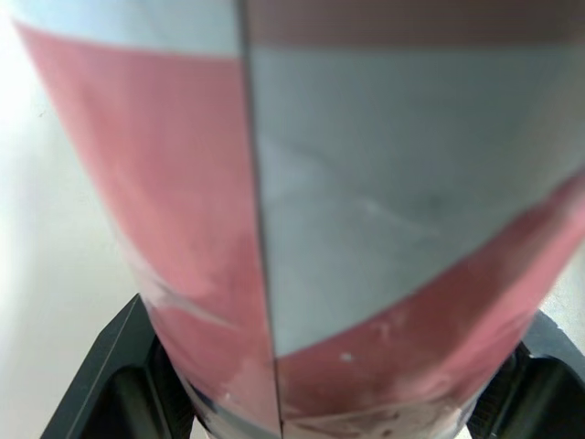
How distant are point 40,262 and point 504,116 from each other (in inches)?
5.77

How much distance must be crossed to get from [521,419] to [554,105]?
5.8cm

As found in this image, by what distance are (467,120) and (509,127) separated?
12 millimetres

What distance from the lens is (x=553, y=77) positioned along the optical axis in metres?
0.062

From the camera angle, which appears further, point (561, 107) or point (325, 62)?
point (561, 107)

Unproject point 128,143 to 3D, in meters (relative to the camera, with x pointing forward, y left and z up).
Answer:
(0.065, 0.030, 0.014)

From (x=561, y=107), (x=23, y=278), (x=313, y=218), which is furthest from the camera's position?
(x=23, y=278)

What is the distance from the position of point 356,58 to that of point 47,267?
12.9 centimetres

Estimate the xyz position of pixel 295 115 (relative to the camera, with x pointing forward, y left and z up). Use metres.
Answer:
(0.050, 0.000, 0.014)

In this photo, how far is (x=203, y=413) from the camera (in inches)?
2.71

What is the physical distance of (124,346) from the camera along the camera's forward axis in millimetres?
63

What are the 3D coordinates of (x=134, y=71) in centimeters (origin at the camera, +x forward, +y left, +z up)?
(6.2, 2.7, 2.5)

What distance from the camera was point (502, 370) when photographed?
0.065 m

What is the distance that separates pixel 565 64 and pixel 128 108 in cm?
7.8

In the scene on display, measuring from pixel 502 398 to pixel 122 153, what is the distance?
0.280ft

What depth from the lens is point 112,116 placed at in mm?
74

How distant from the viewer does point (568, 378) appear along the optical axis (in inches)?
2.27

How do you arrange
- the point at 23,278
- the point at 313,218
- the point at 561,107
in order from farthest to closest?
the point at 23,278 → the point at 561,107 → the point at 313,218

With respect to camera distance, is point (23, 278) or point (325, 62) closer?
point (325, 62)

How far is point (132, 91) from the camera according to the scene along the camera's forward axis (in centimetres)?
6.4

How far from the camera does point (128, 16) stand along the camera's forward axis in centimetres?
6.6

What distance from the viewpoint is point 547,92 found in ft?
0.207

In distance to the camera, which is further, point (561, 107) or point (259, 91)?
point (561, 107)
